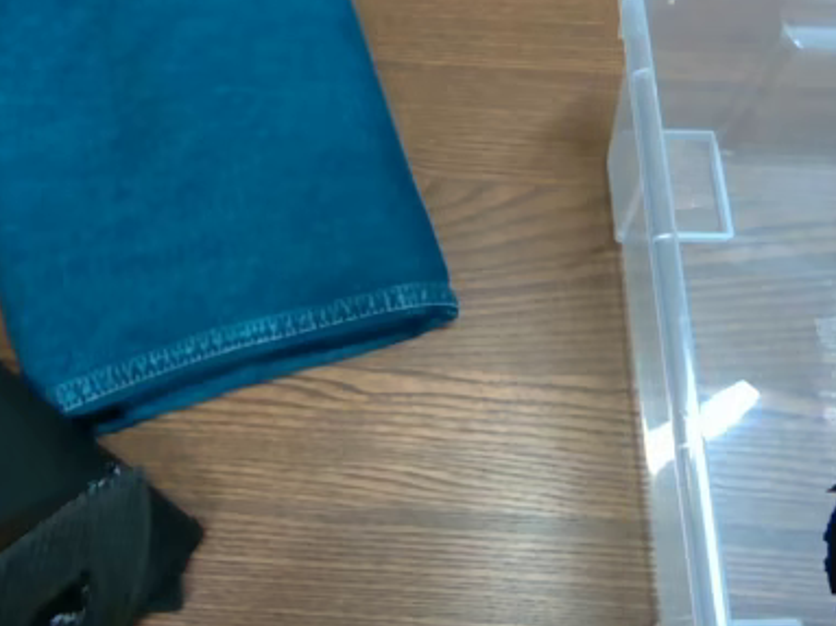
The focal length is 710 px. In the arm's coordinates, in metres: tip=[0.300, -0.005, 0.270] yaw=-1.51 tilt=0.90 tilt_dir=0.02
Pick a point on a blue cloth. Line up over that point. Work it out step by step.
Blue cloth: pixel (204, 227)
Where the gripper would land: (451, 569)
Gap right in the picture ≈ -0.129 m
Gap up in the picture ≈ 0.154 m
Picture right, in the arm's axes = (cos(yaw), sin(yaw)) = (cos(-1.51), sin(-1.51)) = (0.061, -0.998)
Picture up, in the arm's axes = (-sin(yaw), cos(yaw)) = (0.998, 0.061)
Move = gap right · picture right + gap up · picture up = -0.129 · (0.061, -0.998) + 0.154 · (0.998, 0.061) = (0.146, 0.138) m
Target = tip + move = (0.300, -0.005) + (0.146, 0.138) = (0.446, 0.133) m
Distance to move = √(0.146² + 0.138²) = 0.201 m
Lined up to begin with (within 0.02 m)? 0.201 ≥ 0.02, so no
